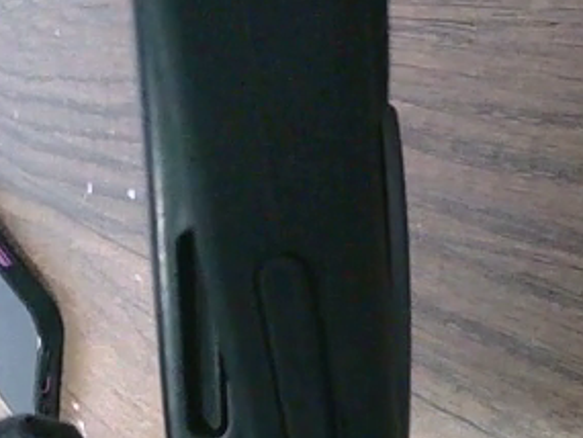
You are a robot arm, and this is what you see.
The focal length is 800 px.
Which is nearer in depth, the phone case at (260, 166) or the spot at pixel (127, 291)? Answer: the phone case at (260, 166)
Between the spot at pixel (123, 263) and the phone case at (260, 166), what's the distance? Answer: 25.5 centimeters
How far away does the spot at pixel (52, 215) sit from the point where this was shot? Answer: 34.4 centimeters
Out of the spot at pixel (516, 283) and the spot at pixel (123, 263), which one is the farther away? Answer: the spot at pixel (123, 263)
Okay, the spot at pixel (11, 224) versus the spot at pixel (485, 371): which one's closer to the camera? Answer: the spot at pixel (485, 371)
What's the depth of the spot at pixel (209, 340) in this frame? Answer: 6.1 centimeters
